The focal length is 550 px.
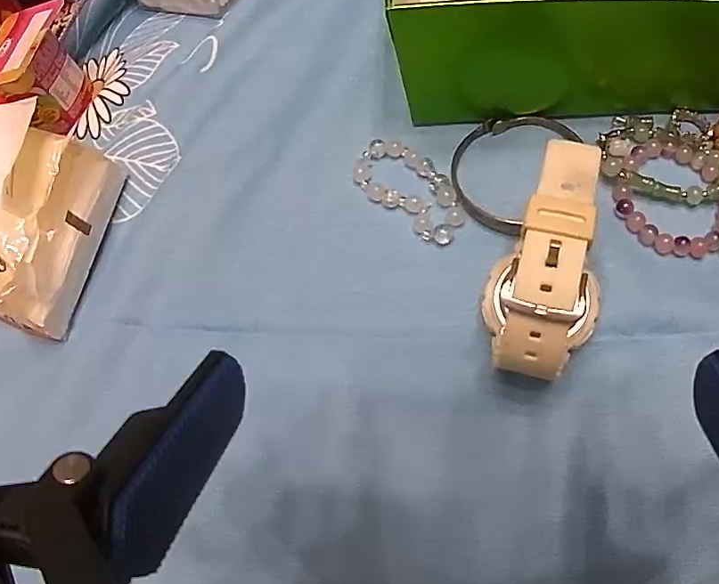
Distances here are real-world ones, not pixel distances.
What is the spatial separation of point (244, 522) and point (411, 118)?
0.186 meters

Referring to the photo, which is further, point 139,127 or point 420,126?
point 139,127

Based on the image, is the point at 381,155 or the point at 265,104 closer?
the point at 381,155

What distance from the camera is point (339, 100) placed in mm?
256

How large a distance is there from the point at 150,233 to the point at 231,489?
126mm

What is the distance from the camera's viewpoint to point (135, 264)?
251 mm

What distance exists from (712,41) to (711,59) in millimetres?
12

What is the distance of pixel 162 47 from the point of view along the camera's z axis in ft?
0.991

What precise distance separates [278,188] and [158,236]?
0.065m

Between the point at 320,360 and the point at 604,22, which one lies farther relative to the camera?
the point at 320,360

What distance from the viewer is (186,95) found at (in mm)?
280

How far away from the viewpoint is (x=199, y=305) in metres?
0.235

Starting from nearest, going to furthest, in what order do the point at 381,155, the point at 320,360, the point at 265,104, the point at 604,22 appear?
the point at 604,22, the point at 320,360, the point at 381,155, the point at 265,104

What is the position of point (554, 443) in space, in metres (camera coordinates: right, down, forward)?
(0.067, 0.057, 0.183)

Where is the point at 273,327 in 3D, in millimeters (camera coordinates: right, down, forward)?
(-35, 15, 224)

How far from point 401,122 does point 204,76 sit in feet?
0.402

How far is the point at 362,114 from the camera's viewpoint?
25.0 cm

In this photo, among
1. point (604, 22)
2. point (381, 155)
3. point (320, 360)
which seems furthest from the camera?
point (381, 155)

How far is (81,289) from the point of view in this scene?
25.1 cm

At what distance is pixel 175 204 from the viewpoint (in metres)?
0.257

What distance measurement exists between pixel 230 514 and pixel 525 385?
4.93 inches

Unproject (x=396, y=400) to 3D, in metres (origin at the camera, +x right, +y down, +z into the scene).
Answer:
(0.013, 0.041, 0.202)

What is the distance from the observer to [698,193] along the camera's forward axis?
192 millimetres
